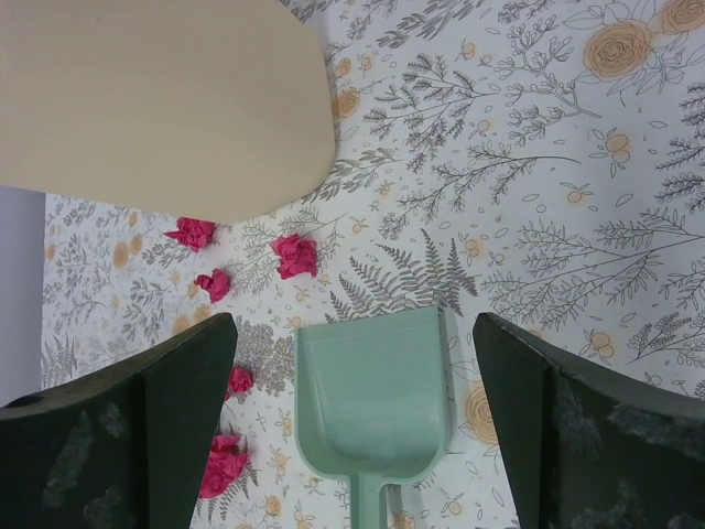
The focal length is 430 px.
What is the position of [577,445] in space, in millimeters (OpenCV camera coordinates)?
(41, 33, 80)

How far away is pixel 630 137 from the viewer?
28.0 cm

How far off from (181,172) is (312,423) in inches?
9.26

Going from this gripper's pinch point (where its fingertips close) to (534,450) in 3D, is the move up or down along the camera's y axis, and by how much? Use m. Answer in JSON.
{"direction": "down", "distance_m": 0.023}

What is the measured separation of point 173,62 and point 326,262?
0.207m

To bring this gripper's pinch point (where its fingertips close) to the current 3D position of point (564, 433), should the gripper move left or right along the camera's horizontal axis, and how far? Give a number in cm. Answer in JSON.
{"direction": "right", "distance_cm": 4.3}

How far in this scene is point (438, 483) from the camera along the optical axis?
0.324 meters

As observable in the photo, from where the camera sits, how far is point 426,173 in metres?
0.357

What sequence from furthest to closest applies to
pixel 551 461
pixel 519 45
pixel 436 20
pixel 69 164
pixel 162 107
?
pixel 436 20
pixel 519 45
pixel 69 164
pixel 162 107
pixel 551 461

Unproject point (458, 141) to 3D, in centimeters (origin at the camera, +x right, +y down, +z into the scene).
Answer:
(8.2, -10.2, 34.4)

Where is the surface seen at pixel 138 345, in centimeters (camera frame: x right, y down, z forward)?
(-28.3, 9.9, 55.6)

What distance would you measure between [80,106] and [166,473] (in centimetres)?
21.6

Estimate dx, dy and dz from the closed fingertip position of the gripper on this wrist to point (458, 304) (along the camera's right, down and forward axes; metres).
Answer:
(0.080, 0.008, 0.181)

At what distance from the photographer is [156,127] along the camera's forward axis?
0.267 metres

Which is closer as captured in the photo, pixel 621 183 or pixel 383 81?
pixel 621 183

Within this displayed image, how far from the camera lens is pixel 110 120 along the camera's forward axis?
247 mm

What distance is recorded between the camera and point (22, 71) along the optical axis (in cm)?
20.1

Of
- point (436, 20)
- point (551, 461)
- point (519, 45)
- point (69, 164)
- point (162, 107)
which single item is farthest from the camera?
point (436, 20)

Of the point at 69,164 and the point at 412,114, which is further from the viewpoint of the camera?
the point at 412,114

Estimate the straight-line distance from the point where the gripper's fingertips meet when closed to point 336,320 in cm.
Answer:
24.3

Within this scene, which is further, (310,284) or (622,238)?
(310,284)

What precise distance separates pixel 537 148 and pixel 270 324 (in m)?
0.287

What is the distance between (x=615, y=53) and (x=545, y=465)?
0.304 metres

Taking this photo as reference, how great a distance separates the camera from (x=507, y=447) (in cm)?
11.9

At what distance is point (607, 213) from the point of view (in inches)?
11.11

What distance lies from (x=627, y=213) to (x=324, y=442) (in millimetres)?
295

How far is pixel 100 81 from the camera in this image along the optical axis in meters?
0.225
